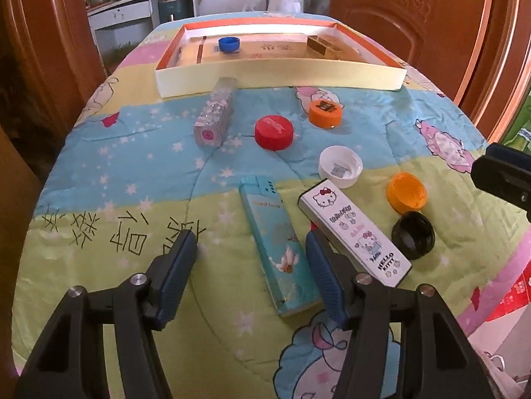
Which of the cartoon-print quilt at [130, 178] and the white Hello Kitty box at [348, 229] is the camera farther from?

The cartoon-print quilt

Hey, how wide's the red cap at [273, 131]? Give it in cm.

2.9 centimetres

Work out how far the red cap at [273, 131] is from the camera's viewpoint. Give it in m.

0.168 metres

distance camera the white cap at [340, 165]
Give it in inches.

5.9 inches

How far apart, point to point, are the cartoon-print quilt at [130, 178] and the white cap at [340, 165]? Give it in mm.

150 millimetres

